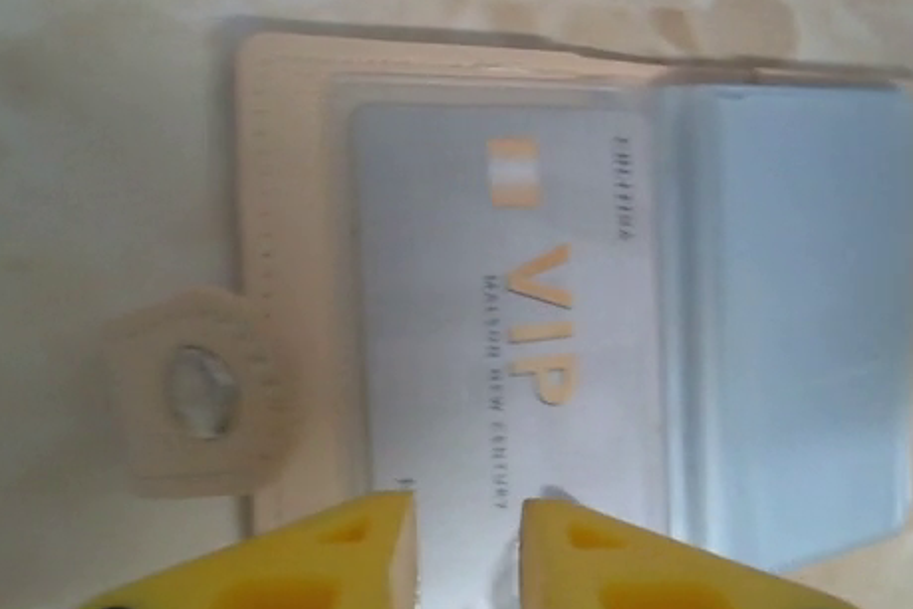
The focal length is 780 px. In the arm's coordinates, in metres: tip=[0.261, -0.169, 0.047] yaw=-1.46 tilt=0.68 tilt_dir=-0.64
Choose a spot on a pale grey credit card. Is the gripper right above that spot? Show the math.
Pale grey credit card: pixel (505, 217)
Spot straight below the gripper: (370, 470)
Offset right in the picture ≈ 0.024 m
Offset up in the picture ≈ 0.040 m
Picture right, in the arm's axes = (cos(yaw), sin(yaw)) = (cos(-1.46), sin(-1.46)) = (0.111, -0.994)
Picture up, in the arm's axes = (-sin(yaw), cos(yaw)) = (0.994, 0.111)
Move = offset right × picture right + offset up × picture up = 0.024 × (0.111, -0.994) + 0.040 × (0.994, 0.111) = (0.042, -0.019) m
New position = tip + move = (0.261, -0.169) + (0.042, -0.019) = (0.303, -0.188) m
Length of the move = √(0.042² + (-0.019)²) = 0.046 m
Lined up (within 0.02 m)? 0.046 ≥ 0.02, so no
